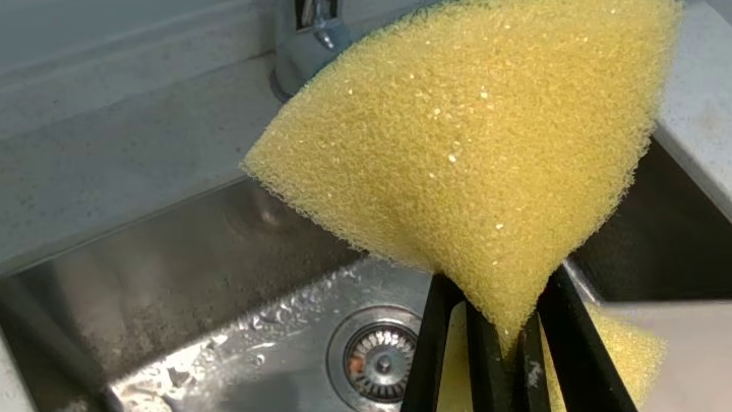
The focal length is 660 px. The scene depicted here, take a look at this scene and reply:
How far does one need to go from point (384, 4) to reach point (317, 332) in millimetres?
277

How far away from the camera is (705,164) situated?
47.1 centimetres

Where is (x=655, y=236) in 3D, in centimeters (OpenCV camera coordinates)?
(23.4, 2.4, 50.7)

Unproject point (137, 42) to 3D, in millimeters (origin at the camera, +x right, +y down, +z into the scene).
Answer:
(-150, -108, 474)

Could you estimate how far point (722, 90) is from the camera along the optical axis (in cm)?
51.9

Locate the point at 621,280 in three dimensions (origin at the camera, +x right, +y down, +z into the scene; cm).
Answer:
(22.8, 6.5, 55.7)

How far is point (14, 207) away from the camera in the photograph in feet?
1.447

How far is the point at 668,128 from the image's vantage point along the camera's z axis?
492mm

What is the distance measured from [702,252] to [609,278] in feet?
0.366

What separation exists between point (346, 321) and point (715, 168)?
331 mm

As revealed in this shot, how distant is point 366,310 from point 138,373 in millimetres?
194

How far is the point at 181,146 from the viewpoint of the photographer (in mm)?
472

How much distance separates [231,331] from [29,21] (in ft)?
0.870

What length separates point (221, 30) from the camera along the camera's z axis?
19.29 inches

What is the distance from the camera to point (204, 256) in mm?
488

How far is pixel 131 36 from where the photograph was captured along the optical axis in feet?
1.547

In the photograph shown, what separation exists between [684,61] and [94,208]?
466 mm

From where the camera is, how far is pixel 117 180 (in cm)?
45.4
